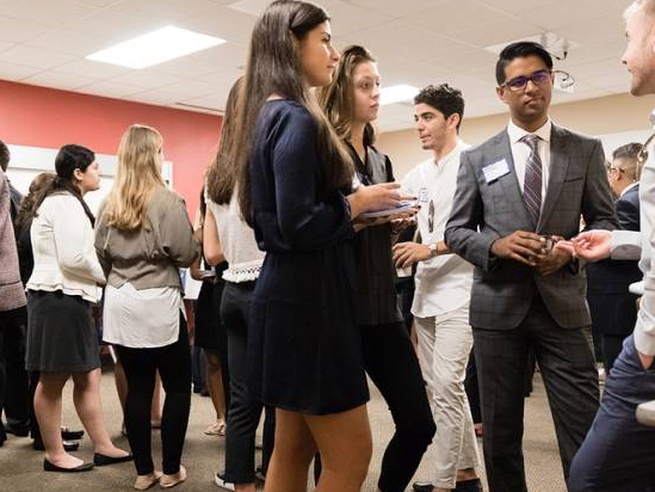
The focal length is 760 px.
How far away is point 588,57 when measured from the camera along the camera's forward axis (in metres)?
7.85

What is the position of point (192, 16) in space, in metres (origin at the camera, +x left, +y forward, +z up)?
(1.06, 5.94, 1.79)

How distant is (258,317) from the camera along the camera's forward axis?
67.0 inches

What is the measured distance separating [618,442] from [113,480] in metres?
2.26

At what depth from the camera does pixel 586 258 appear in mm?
2022

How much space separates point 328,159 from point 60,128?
733 cm

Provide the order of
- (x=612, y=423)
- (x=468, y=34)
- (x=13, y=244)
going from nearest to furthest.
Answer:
(x=612, y=423) → (x=13, y=244) → (x=468, y=34)

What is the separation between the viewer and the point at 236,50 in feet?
22.9

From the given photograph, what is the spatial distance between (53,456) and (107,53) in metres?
4.57

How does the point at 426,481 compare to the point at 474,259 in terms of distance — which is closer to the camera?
the point at 474,259

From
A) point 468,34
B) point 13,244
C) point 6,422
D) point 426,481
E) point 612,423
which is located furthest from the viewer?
point 468,34

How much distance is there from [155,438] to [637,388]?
3005 mm

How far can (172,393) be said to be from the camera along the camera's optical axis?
3.05 m

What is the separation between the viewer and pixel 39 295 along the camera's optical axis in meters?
3.35

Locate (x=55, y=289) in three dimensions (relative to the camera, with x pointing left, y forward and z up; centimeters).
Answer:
(124, 332, -20)

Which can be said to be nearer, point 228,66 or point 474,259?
point 474,259

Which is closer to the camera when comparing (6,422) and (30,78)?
(6,422)

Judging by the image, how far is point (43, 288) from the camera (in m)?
3.34

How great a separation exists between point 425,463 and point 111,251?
1.78m

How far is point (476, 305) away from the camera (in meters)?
2.39

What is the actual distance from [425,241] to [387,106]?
689cm

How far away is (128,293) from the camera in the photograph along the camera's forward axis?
300 cm

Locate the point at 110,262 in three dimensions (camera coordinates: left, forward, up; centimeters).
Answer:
(93, 316, -7)
